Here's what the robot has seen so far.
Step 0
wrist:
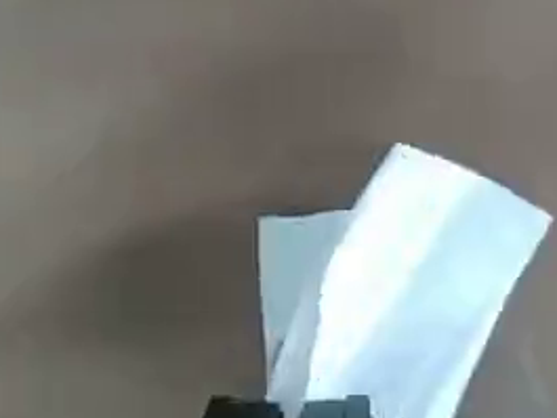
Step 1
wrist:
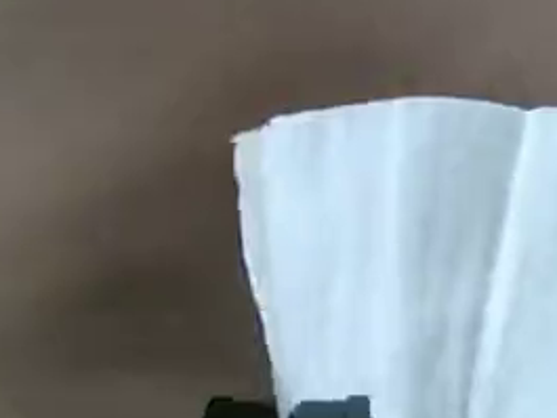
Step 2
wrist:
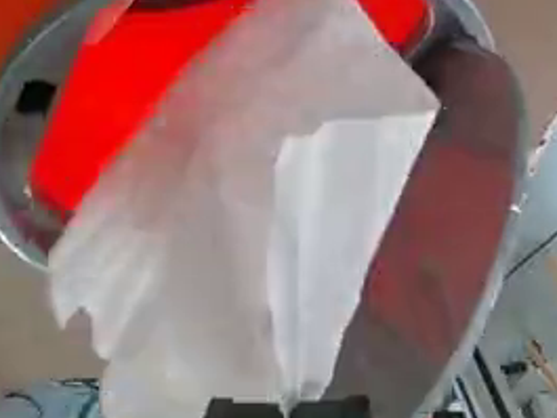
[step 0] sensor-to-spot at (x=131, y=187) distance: 8.4 inches.
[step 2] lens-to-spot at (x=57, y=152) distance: 10.3 inches.
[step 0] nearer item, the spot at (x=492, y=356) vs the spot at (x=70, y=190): The spot at (x=70, y=190).
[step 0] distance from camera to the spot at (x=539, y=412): 10.1 inches.
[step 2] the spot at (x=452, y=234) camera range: 8.7 inches.
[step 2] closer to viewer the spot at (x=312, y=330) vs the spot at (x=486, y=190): The spot at (x=312, y=330).
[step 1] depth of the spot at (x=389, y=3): 7.1 inches.
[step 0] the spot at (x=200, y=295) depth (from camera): 9.0 inches.
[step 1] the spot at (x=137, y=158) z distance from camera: 7.5 inches.
